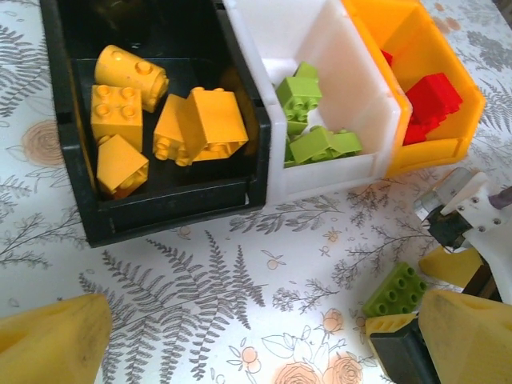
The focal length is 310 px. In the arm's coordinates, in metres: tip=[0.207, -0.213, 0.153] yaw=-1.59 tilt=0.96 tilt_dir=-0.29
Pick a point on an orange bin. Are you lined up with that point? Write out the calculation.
Orange bin: at (397, 27)
Where the gripper would land if lowered straight down: (191, 328)
Gap right in the image ≈ 0.197 m
Gap up in the image ≈ 0.316 m
Image right, in the arm's axes = (cos(yaw), sin(yaw)) = (cos(-1.59), sin(-1.59)) = (-0.019, -1.000)
Image up, in the arm's axes = (-sin(yaw), cos(yaw)) = (1.000, -0.019)
Move = gap right * image right + gap up * image up = 0.197 * (-0.019, -1.000) + 0.316 * (1.000, -0.019) = (0.312, -0.203) m
Target = tip + move = (0.207, -0.213) + (0.312, -0.203) = (0.519, -0.416) m
Length of the move = sqrt(0.312^2 + (-0.203)^2) = 0.372 m
Lined up (within 0.02 m)? 0.372 >= 0.02, so no
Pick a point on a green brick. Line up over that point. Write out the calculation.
Green brick: at (397, 296)
Where the gripper would land if lowered straight down: (191, 328)
Gap right in the image ≈ 0.164 m
Gap up in the image ≈ 0.025 m
Image right, in the arm's axes = (cos(yaw), sin(yaw)) = (cos(-1.59), sin(-1.59)) = (-0.019, -1.000)
Image up, in the arm's axes = (-sin(yaw), cos(yaw)) = (1.000, -0.019)
Move = gap right * image right + gap up * image up = 0.164 * (-0.019, -1.000) + 0.025 * (1.000, -0.019) = (0.022, -0.164) m
Target = tip + move = (0.207, -0.213) + (0.022, -0.164) = (0.229, -0.377) m
Length of the move = sqrt(0.022^2 + (-0.164)^2) = 0.165 m
Lined up to begin with (within 0.02 m)? 0.165 >= 0.02, so no
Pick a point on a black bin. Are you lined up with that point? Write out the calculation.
Black bin: at (186, 36)
Where the gripper would land if lowered straight down: (191, 328)
Gap right in the image ≈ -0.031 m
Gap up in the image ≈ 0.237 m
Image right, in the arm's axes = (cos(yaw), sin(yaw)) = (cos(-1.59), sin(-1.59)) = (-0.019, -1.000)
Image up, in the arm's axes = (-sin(yaw), cos(yaw)) = (1.000, -0.019)
Move = gap right * image right + gap up * image up = -0.031 * (-0.019, -1.000) + 0.237 * (1.000, -0.019) = (0.238, 0.026) m
Target = tip + move = (0.207, -0.213) + (0.238, 0.026) = (0.445, -0.187) m
Length of the move = sqrt(0.238^2 + 0.026^2) = 0.239 m
Lined up (within 0.02 m)? 0.239 >= 0.02, so no
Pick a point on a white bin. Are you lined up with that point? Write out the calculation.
White bin: at (282, 34)
Where the gripper would land if lowered straight down: (191, 328)
Gap right in the image ≈ 0.059 m
Gap up in the image ≈ 0.267 m
Image right, in the arm's axes = (cos(yaw), sin(yaw)) = (cos(-1.59), sin(-1.59)) = (-0.019, -1.000)
Image up, in the arm's axes = (-sin(yaw), cos(yaw)) = (1.000, -0.019)
Move = gap right * image right + gap up * image up = 0.059 * (-0.019, -1.000) + 0.267 * (1.000, -0.019) = (0.266, -0.064) m
Target = tip + move = (0.207, -0.213) + (0.266, -0.064) = (0.473, -0.277) m
Length of the move = sqrt(0.266^2 + (-0.064)^2) = 0.274 m
Lined up (within 0.02 m)? 0.274 >= 0.02, so no
